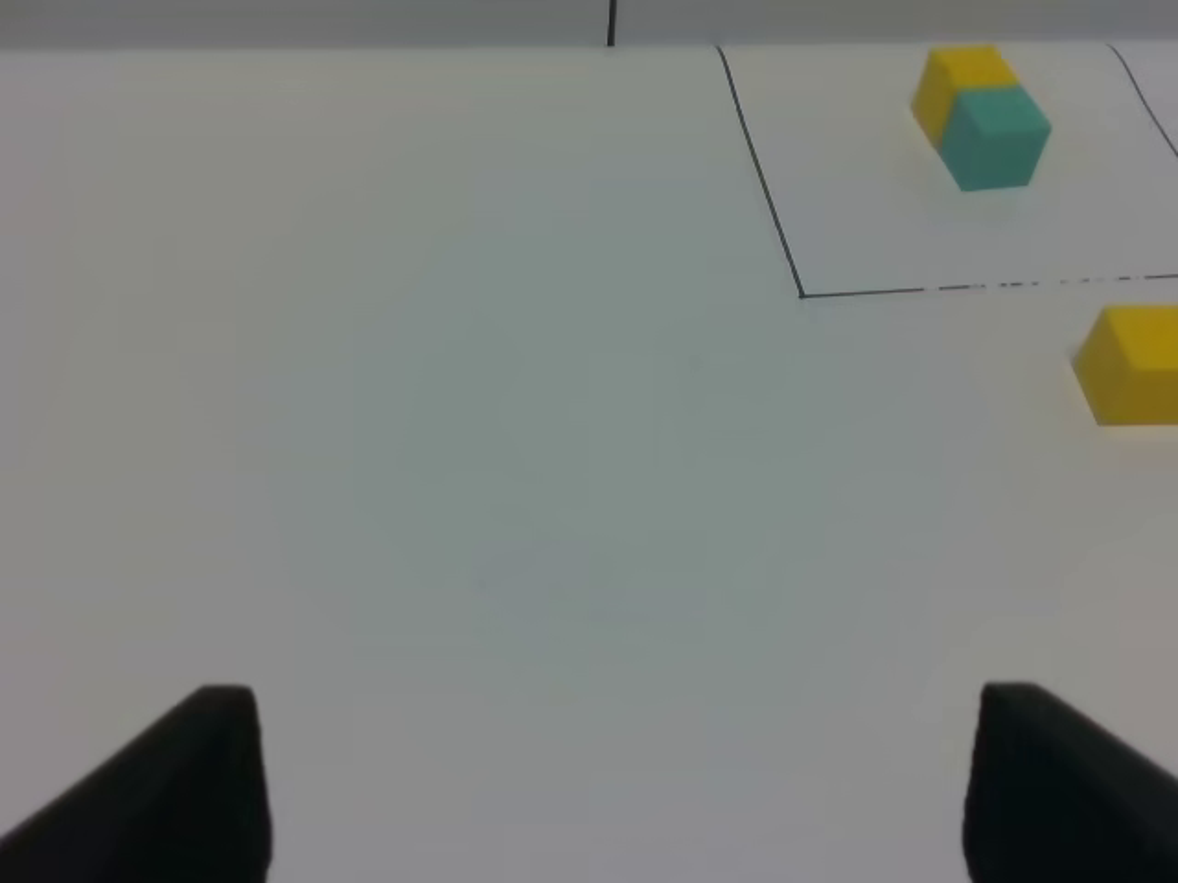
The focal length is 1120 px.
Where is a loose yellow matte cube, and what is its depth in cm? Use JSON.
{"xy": [1127, 365], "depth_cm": 49.5}
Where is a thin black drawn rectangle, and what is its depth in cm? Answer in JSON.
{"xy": [803, 295], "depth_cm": 56.3}
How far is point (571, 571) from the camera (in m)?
0.452
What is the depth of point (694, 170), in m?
0.624
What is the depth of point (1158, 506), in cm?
48.4
